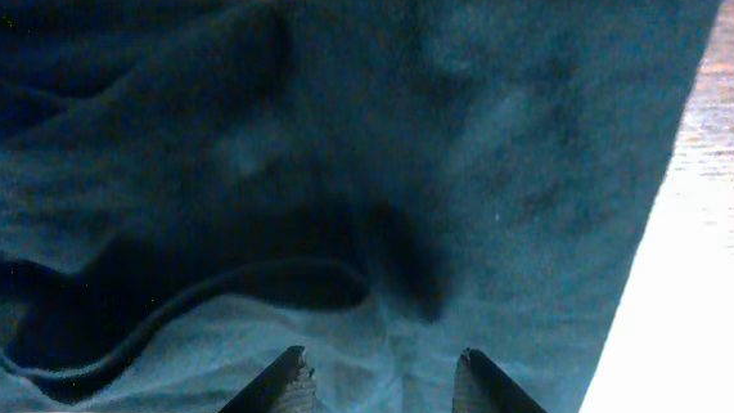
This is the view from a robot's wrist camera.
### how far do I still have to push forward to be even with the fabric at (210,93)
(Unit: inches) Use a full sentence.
To be level with the fabric at (210,93), the gripper must still advance 0.9 inches.

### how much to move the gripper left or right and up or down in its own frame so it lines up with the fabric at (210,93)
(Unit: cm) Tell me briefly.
Go 3.8 centimeters to the left and 5.8 centimeters up.

